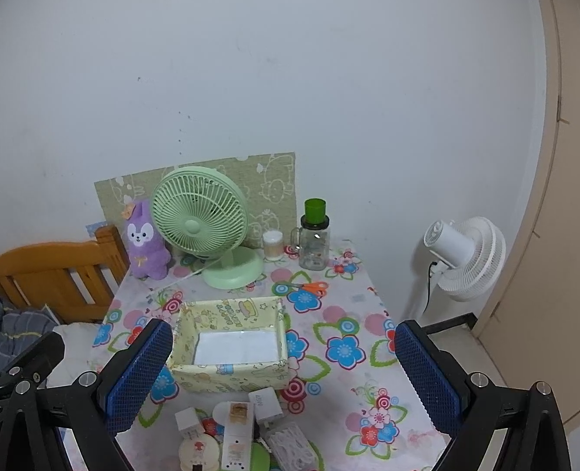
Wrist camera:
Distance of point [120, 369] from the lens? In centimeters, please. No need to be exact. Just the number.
7
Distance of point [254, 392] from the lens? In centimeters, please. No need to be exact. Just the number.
39
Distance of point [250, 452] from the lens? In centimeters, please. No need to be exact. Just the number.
30
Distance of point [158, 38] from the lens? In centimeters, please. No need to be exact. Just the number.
46
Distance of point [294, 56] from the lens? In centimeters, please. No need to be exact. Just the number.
55
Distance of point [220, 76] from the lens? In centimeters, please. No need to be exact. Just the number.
55
